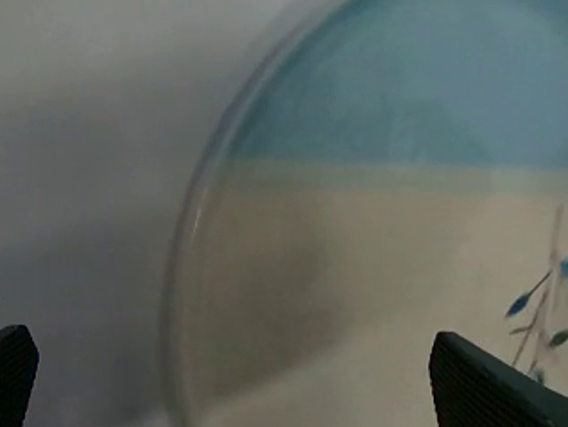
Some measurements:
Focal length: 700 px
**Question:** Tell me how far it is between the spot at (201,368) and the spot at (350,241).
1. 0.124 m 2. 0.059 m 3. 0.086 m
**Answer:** 2. 0.059 m

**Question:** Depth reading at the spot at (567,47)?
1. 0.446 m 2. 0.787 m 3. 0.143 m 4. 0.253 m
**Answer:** 4. 0.253 m

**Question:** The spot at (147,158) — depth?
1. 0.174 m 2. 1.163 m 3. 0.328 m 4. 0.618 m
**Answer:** 1. 0.174 m

